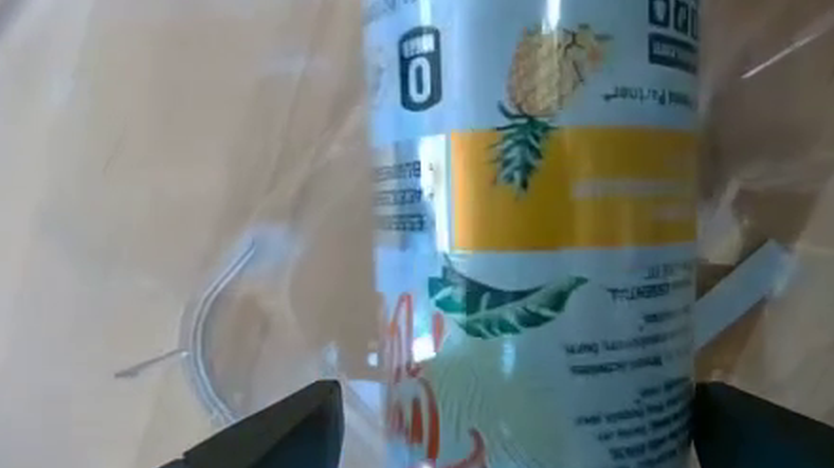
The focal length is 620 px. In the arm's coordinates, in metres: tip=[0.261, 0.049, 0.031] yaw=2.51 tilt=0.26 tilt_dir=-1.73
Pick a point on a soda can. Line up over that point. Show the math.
Soda can: pixel (544, 243)
Going straight down, the gripper lands at: (527, 413)
Gap right in the image ≈ 0.003 m
Gap up in the image ≈ 0.030 m
Image right, in the arm's axes = (cos(yaw), sin(yaw)) = (cos(2.51), sin(2.51)) = (-0.807, 0.590)
Image up, in the arm's axes = (-sin(yaw), cos(yaw)) = (-0.590, -0.807)
Move = gap right × image right + gap up × image up = 0.003 × (-0.807, 0.590) + 0.030 × (-0.590, -0.807) = (-0.020, -0.022) m
Goal = tip + move = (0.261, 0.049) + (-0.020, -0.022) = (0.241, 0.027) m
Distance to move = √((-0.020)² + (-0.022)²) = 0.030 m
Lined up to begin with (within 0.02 m)? 0.030 ≥ 0.02, so no
